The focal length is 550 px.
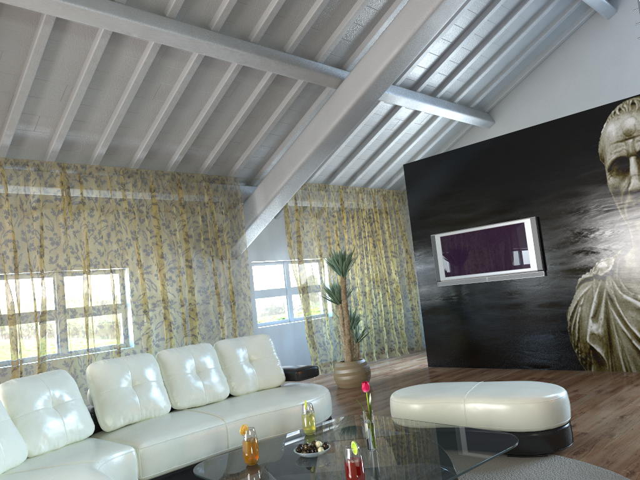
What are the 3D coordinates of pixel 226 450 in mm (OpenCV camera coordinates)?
(-569, 1285, 3377)

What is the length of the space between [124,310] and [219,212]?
295 cm

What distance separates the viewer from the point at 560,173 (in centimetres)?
577

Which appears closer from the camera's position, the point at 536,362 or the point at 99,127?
the point at 99,127

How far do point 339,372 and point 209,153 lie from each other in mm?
2873

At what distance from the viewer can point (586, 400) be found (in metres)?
4.38

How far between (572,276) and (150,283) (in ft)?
25.8

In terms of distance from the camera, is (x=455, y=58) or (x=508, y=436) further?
(x=455, y=58)

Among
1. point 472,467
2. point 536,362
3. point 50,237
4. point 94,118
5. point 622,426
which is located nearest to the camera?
point 472,467

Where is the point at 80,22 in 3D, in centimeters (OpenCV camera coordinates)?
(-173, -157, 400)

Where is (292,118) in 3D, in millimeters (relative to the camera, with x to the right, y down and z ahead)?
(-322, -1409, 6425)

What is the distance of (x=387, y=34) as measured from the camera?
5.34 metres

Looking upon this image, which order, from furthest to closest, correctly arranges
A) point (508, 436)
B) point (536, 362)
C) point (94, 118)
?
point (536, 362) → point (94, 118) → point (508, 436)

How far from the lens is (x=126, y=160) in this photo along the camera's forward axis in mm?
5859

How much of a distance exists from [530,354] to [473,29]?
369 centimetres

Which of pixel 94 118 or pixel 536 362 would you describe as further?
pixel 536 362

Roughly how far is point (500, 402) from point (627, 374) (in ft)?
9.00

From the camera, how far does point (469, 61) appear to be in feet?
22.4

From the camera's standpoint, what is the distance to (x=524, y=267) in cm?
601

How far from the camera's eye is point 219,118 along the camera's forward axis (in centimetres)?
590

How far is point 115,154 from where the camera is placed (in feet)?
18.7

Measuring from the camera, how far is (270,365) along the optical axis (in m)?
4.24

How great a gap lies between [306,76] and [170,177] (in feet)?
19.0
